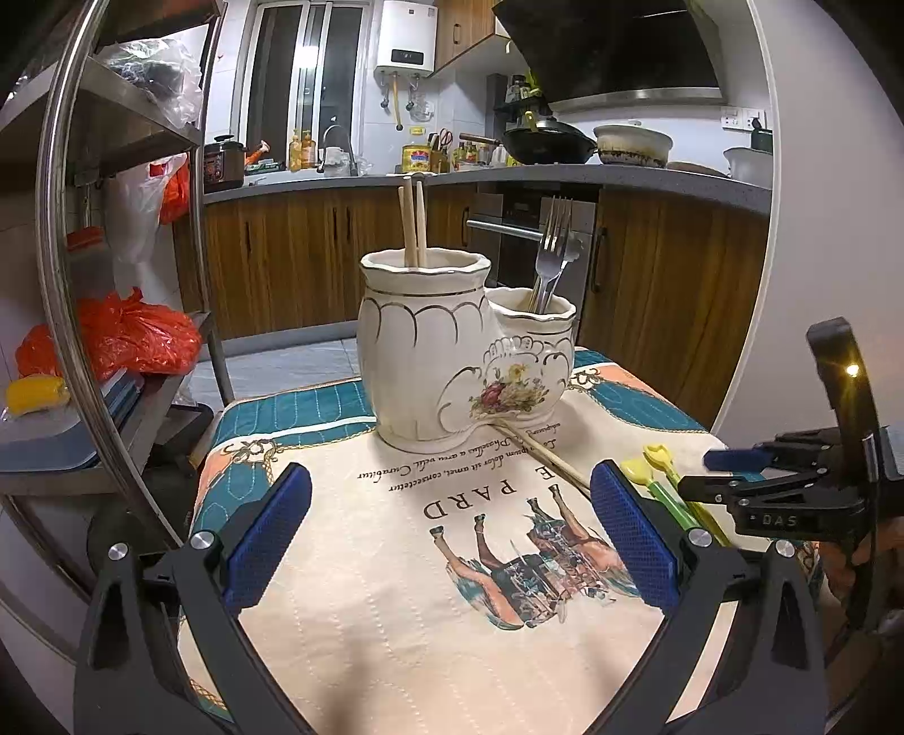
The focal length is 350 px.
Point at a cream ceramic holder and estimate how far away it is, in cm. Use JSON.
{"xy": [452, 362], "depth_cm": 21.0}
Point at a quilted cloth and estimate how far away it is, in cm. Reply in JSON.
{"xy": [395, 593], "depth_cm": 14.8}
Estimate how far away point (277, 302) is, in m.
1.459
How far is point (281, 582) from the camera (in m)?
0.143
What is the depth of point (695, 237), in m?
0.461
